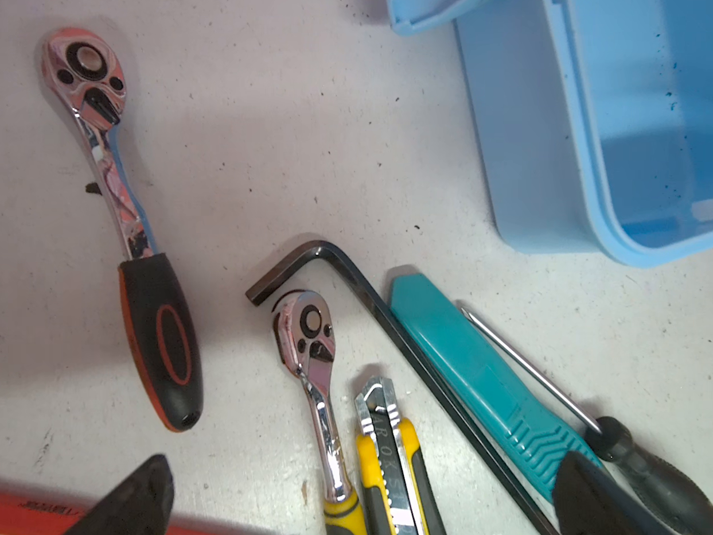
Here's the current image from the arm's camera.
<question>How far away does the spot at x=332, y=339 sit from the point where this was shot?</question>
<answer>approximately 6.8in</answer>
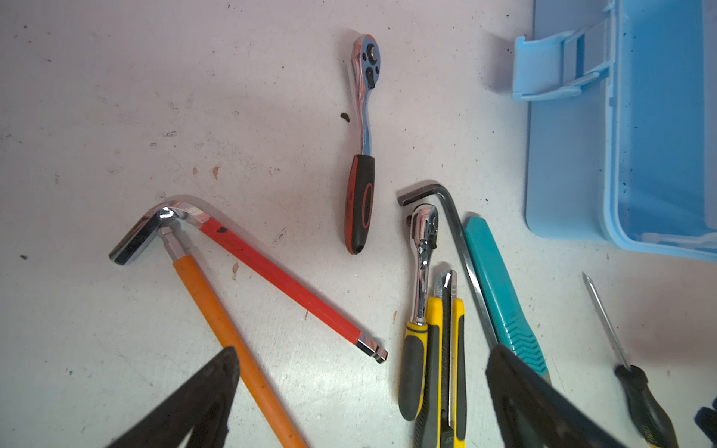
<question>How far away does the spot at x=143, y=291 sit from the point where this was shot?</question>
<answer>approximately 6.1in</answer>
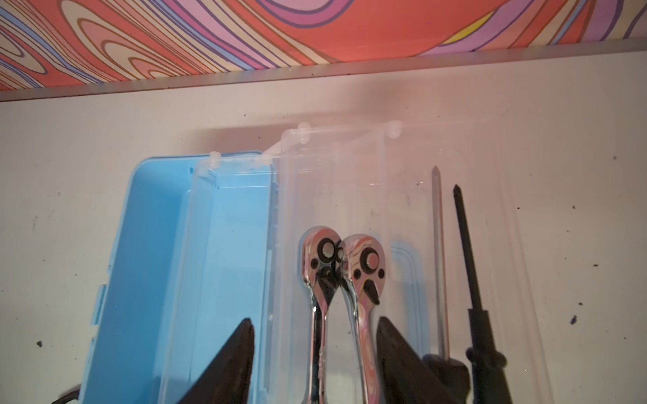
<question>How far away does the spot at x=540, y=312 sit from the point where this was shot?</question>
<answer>approximately 8.0in</answer>
